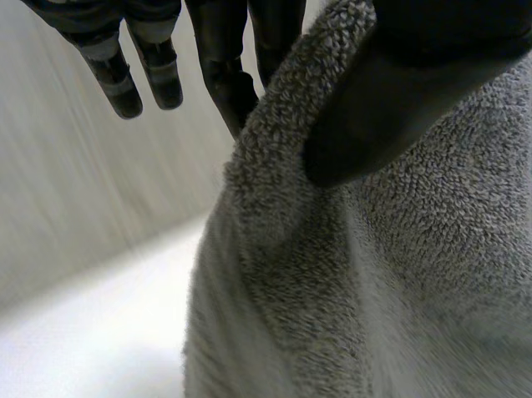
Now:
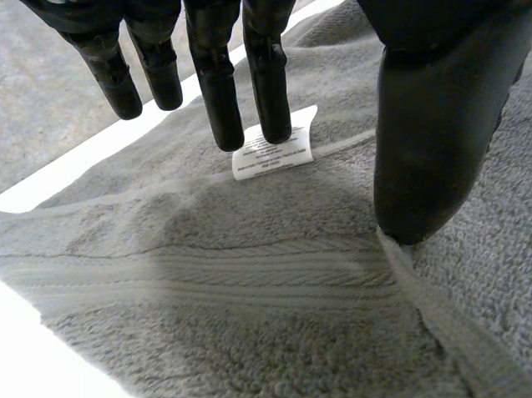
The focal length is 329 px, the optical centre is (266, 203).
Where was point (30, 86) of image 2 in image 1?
[46, 230]
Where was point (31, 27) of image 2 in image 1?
[65, 178]
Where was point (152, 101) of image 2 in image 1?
[161, 250]
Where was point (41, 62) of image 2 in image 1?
[64, 208]
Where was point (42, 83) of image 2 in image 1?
[58, 228]
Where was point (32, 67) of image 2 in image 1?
[54, 213]
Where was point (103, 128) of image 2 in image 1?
[106, 273]
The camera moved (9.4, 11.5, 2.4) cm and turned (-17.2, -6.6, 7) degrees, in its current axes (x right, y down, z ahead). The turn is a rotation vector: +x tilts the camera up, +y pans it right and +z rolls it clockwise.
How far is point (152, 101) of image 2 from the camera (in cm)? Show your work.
Match in image 1: (161, 250)
Lens distortion: small
Corrected for the turn = (161, 250) rotated by (17.2, 6.6, -7) degrees = (202, 161)
Parallax in y = 161 - 101 = 60 px
Pixels from centre = 161 - 203 = -42 px
Depth = (focal length * move down - pixels from centre * move ahead) / parallax = (329 * 11.5 - (-42) * 2.4) / 60 = (3783.5 - (-100.8)) / 60 = 3884.3 / 60 = 64.7 cm
